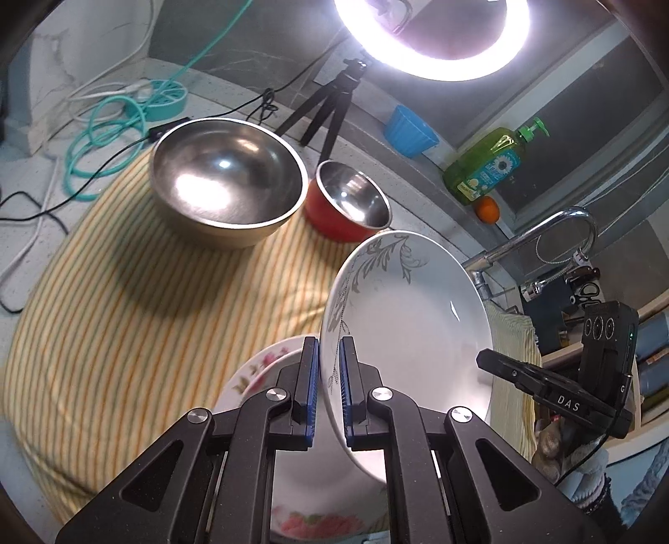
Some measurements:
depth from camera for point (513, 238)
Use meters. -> 0.379 m
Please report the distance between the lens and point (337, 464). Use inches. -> 7.5 in
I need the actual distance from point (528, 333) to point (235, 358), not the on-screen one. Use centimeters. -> 71.7 cm
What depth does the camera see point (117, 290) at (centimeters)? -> 16.4 cm
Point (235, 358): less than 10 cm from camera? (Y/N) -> N
